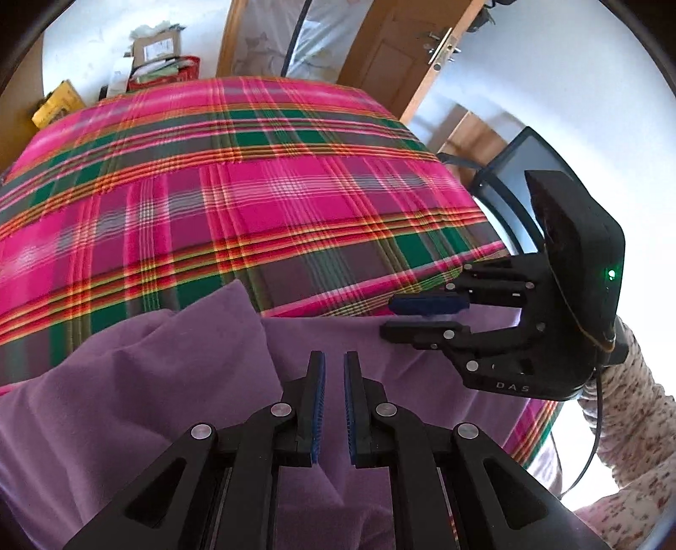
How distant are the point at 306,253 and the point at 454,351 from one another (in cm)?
13.5

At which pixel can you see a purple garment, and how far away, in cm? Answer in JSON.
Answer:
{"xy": [140, 394], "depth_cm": 9.0}

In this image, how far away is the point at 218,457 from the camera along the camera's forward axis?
0.061 meters

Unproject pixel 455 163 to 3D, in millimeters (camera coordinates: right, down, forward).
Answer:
(429, -462, 797)

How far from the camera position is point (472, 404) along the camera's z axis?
0.185 meters

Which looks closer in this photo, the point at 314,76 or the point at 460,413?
the point at 460,413

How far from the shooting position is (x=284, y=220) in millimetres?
219

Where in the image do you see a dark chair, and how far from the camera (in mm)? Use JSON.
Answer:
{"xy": [516, 169], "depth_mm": 792}

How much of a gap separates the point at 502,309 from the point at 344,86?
0.570m

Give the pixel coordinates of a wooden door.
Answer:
(402,55)

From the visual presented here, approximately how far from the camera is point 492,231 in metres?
0.346

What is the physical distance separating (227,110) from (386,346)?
37.2cm

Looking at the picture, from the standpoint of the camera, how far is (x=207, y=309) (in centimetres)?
12.4

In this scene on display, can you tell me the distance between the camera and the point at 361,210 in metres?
0.259

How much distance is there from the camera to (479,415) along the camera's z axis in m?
0.183

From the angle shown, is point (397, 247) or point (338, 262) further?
point (397, 247)

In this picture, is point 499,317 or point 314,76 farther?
point 314,76

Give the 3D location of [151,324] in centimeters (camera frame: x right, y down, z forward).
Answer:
(-9.7, 1.7, 11.0)

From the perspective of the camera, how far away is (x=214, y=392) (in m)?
0.109

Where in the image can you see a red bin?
(165, 64)

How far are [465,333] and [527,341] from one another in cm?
4.0
